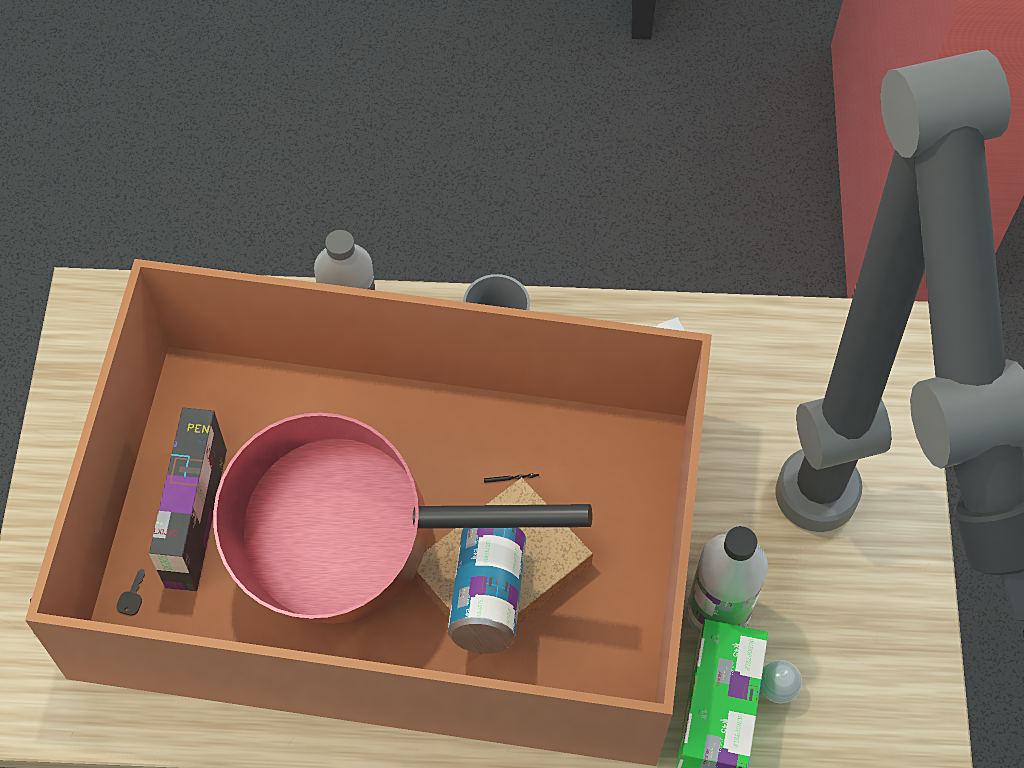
Q: Camera distance of the pot located at (338, 518)?
A: 172 cm
Q: For this image, determine the depth of the ball located at (780, 681).
A: 165 cm
Q: What's the distance from my viewpoint to the spot at (156, 504)?
A: 178 cm
Q: How far is the bottle located at (727, 579) from me, looking through this camera?
A: 159 cm
Q: How far away from the viewer does the spot at (341, 700) sit?
A: 161 cm
